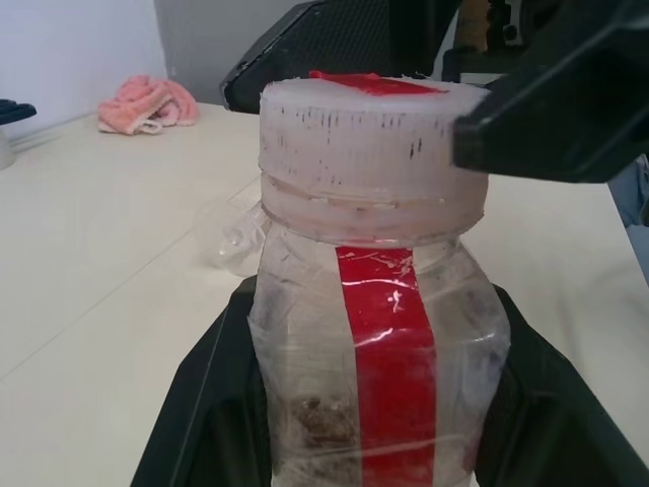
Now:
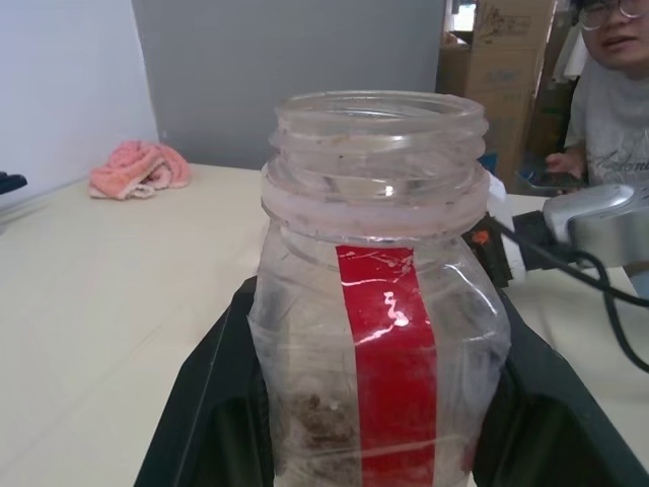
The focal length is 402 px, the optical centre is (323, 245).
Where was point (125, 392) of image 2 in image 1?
[126, 310]
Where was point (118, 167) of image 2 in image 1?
[126, 102]
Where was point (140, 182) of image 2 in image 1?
[148, 117]
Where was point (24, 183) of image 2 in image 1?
[34, 112]
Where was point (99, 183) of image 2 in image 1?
[108, 117]
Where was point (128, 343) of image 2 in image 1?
[131, 267]
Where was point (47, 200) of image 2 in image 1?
[56, 132]
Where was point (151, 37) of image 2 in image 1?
out of view
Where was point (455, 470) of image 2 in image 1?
on the gripper
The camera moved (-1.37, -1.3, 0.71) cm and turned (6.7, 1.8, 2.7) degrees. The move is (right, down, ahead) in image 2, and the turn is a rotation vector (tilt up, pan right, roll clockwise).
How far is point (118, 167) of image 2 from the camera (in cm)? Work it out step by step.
In image 1: (126, 102)
Lens distortion: small
Corrected for the turn = (126, 102) rotated by (-6.7, -1.8, -2.7) degrees = (111, 161)
Parallax in x = 111 - 118 = -7 px, too small to triangulate
Estimated depth: about 60.2 cm
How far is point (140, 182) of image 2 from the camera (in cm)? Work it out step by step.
In image 1: (148, 117)
Lens distortion: small
Corrected for the turn = (148, 117) rotated by (-6.7, -1.8, -2.7) degrees = (133, 174)
Parallax in y = 174 - 182 = -8 px, too small to triangulate
Estimated depth: about 62.8 cm
